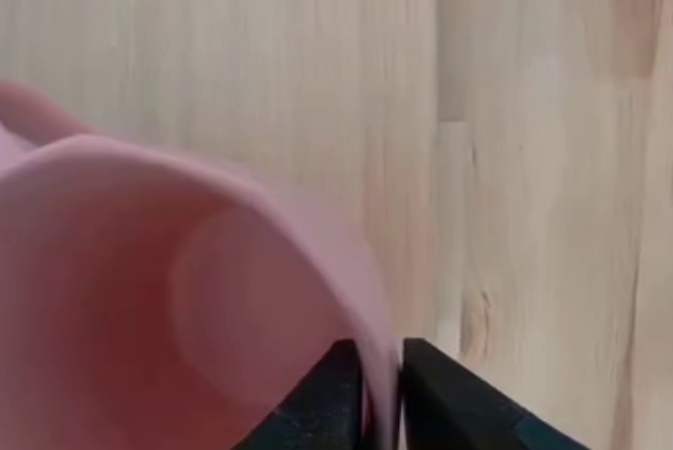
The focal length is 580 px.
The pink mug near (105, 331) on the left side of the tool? Yes.
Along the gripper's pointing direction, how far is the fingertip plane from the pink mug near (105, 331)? 3 cm.
